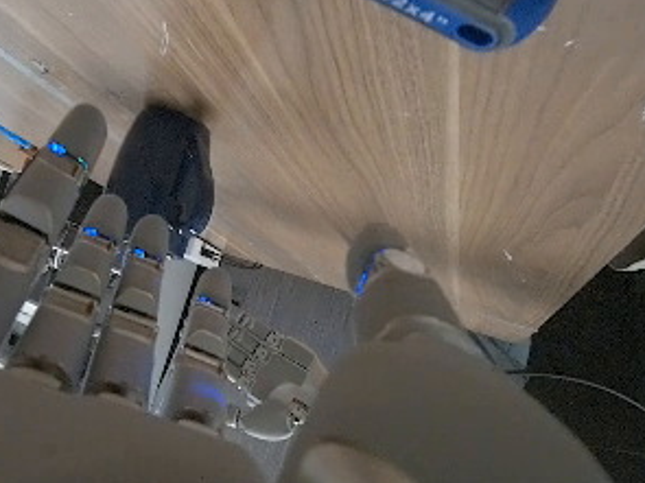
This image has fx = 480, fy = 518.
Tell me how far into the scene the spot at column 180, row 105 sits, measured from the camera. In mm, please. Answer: 384
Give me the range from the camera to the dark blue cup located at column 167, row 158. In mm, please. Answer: 375
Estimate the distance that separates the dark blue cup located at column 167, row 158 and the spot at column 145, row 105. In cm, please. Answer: 6.1
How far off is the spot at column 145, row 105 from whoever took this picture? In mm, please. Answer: 403
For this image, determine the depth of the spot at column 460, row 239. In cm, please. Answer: 52.6
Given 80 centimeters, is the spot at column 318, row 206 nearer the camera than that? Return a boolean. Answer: true
